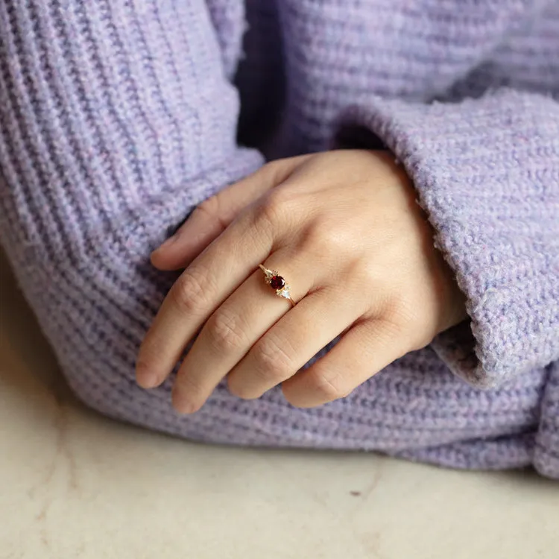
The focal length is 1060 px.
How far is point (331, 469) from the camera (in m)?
0.400
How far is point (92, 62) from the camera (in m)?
0.371
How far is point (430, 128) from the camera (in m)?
0.391
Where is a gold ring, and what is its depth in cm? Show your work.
Location: (277, 284)
Endpoints: (261, 264), (294, 305)
Span in pixels = √((294 − 261)² + (305 − 264)²) = 53 px
Actual span ≈ 1.8 cm
Depth = focal length × actual span / span in pixels = 1060 × 1.8 / 53 = 36.0 cm
